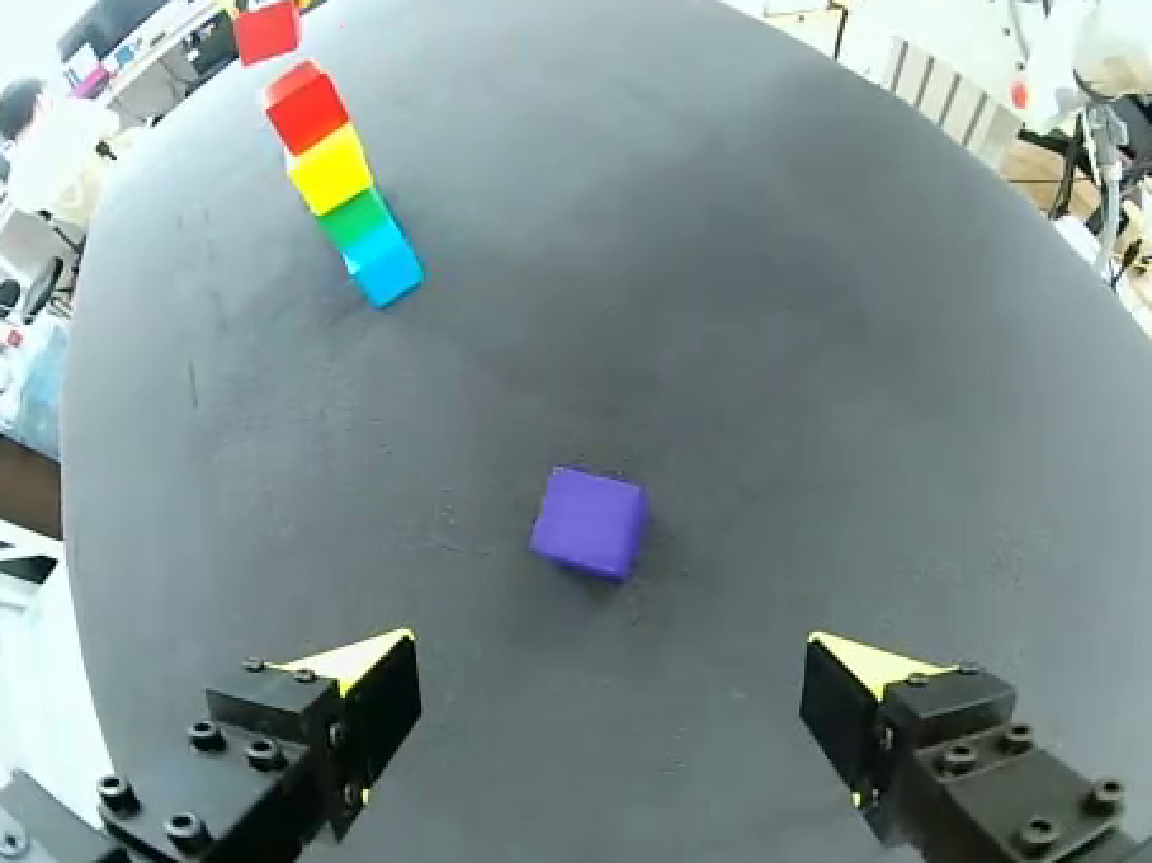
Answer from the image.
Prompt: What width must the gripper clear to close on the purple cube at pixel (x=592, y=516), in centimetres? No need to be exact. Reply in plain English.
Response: It measures about 3 cm.

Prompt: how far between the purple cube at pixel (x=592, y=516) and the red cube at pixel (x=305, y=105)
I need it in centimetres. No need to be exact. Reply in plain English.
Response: Approximately 20 cm.

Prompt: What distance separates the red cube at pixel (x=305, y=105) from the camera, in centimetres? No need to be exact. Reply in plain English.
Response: Close to 16 cm.

